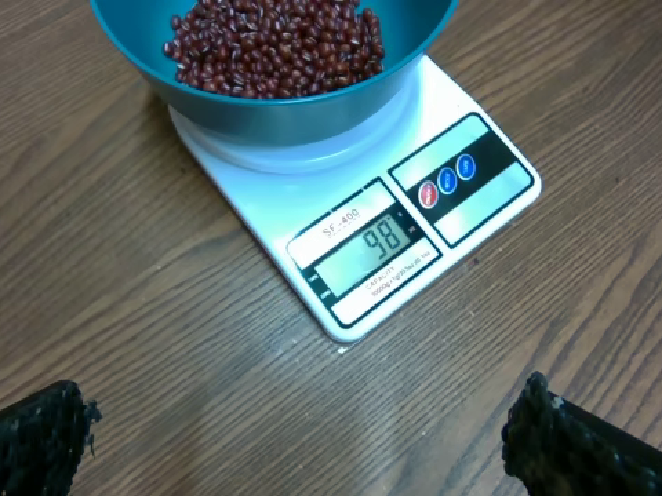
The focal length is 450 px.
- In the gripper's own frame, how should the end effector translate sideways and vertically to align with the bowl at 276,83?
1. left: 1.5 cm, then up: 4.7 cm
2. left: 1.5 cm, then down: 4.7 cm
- 1
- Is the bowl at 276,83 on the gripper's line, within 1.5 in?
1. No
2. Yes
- 1
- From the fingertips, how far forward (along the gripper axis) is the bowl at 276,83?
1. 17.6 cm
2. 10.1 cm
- 1
